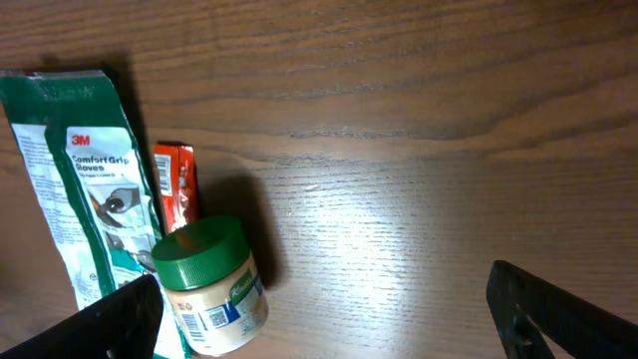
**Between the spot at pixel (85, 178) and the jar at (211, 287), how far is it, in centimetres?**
About 15.3 cm apart.

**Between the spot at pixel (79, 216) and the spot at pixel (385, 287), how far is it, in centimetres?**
About 27.5 cm apart.

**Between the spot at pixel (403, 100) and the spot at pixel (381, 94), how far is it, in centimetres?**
About 1.4 cm apart.

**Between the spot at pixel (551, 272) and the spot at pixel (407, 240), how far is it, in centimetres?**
About 9.4 cm apart.

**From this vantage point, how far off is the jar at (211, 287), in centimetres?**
Somewhere near 21.6 cm.

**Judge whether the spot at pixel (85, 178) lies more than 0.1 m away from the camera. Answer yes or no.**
Yes.

